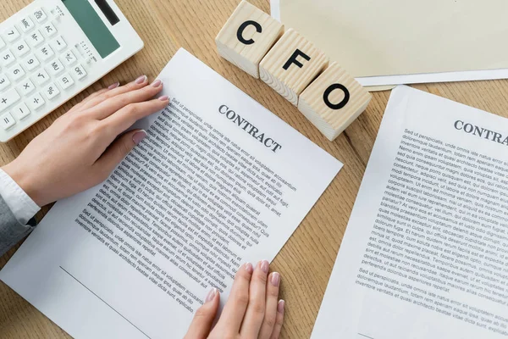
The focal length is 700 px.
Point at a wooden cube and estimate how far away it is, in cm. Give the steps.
Location: (334, 101)
Edges: (314, 125), (352, 77)
Apparent span = sqrt((352 - 314)**2 + (125 - 77)**2) = 61 px
Actual span ~ 5.4 cm
Distance = focal length * actual span / apparent span = 700 * 5.4 / 61 = 62.0 cm
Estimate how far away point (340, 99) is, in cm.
62.4
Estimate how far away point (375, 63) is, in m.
0.66
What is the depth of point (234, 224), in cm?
65.1
